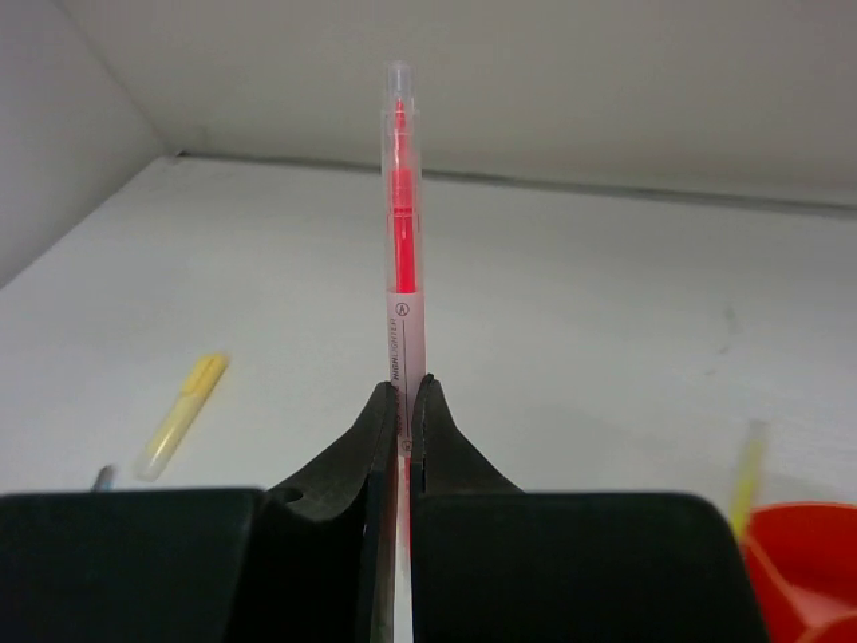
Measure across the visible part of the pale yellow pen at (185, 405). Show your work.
Real size ~ 12.0 cm
Edge pixels: (141, 479), (218, 353)
Apparent size = sqrt((218 - 141)**2 + (479 - 353)**2) = 148 px
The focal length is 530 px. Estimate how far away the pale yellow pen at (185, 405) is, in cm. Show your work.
Depth = focal length * real size / apparent size = 530 * 12.0 / 148 = 43.0 cm
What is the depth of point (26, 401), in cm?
53.2
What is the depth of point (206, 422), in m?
0.447
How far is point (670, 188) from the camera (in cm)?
48.6
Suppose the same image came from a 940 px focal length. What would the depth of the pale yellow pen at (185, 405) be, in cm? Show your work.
Depth = focal length * real size / apparent size = 940 * 12.0 / 148 = 76.2 cm
